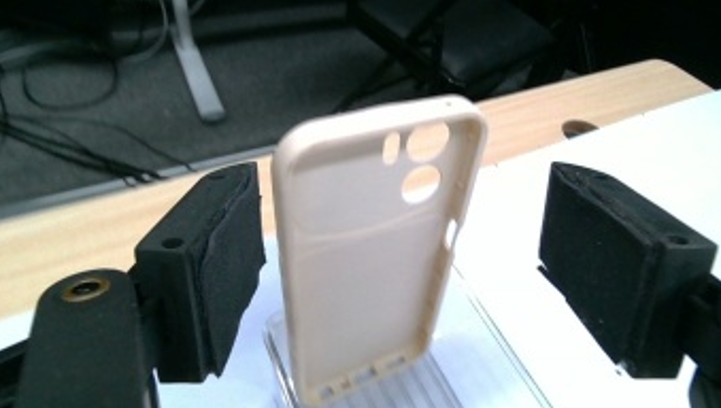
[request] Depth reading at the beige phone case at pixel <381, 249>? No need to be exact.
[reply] About 200mm
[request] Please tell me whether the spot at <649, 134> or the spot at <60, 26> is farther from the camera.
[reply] The spot at <60, 26>
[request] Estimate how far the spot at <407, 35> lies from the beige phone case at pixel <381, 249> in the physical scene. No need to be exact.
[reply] About 852mm
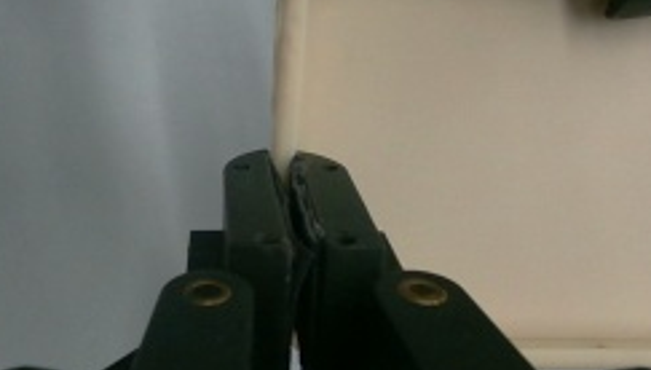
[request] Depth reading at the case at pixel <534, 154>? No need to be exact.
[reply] About 108mm
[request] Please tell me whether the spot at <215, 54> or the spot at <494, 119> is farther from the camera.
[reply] The spot at <215, 54>
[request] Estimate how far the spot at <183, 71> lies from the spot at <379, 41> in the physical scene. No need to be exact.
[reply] About 111mm
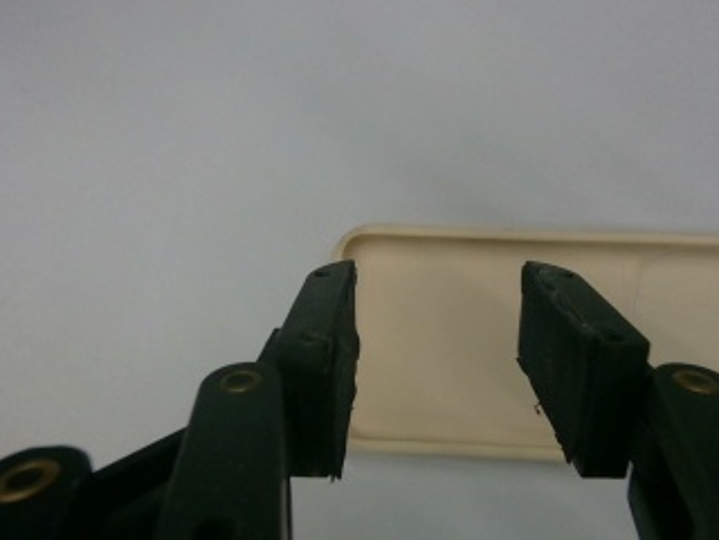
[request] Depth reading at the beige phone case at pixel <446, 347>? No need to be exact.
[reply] About 182mm
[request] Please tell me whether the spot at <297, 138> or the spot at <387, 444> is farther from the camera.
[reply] The spot at <297, 138>
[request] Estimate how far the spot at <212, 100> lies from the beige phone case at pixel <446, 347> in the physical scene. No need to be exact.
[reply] About 146mm
